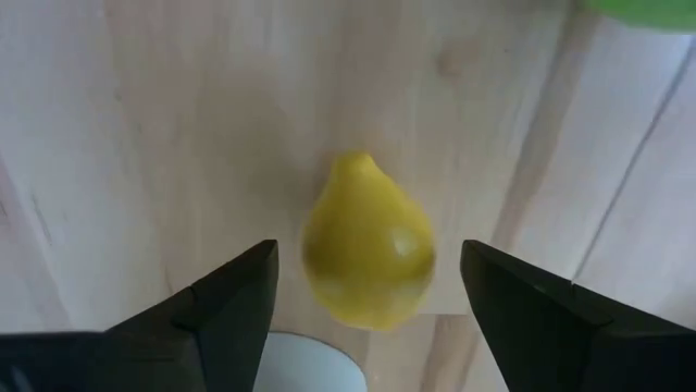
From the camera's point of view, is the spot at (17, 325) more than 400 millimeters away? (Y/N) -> N
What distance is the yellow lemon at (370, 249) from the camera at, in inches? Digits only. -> 4.1
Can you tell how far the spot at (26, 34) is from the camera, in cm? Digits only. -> 10.1
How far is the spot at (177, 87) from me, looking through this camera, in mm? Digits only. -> 109
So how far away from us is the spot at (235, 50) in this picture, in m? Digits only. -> 0.105
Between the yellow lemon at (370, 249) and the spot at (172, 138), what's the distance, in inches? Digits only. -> 2.9
